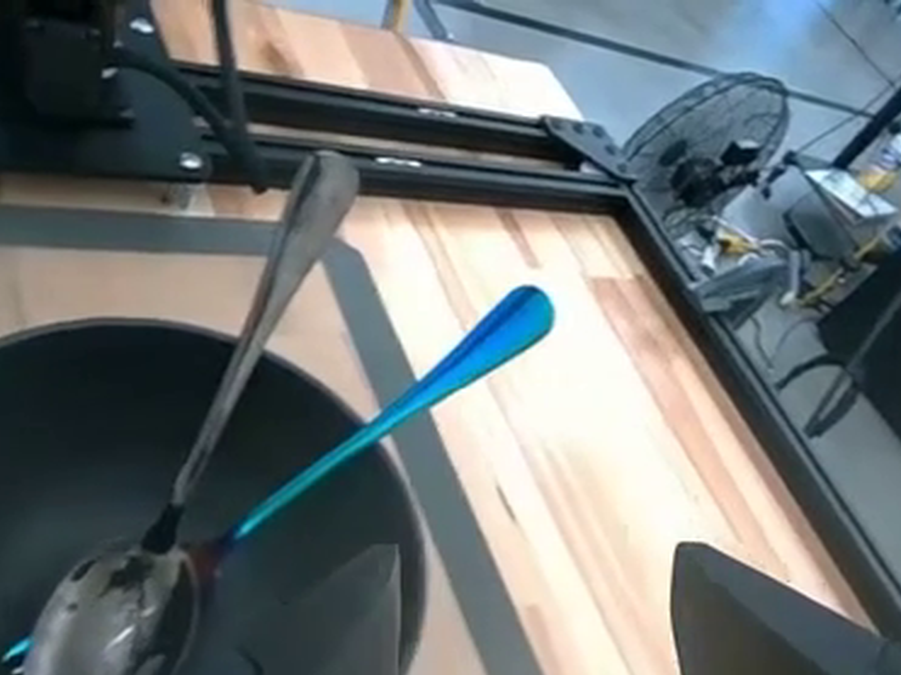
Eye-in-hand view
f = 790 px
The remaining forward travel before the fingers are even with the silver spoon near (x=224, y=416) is 0.135 m.
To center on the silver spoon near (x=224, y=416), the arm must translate left.
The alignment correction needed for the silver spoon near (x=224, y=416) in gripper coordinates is 0.086 m left and 0.022 m down.
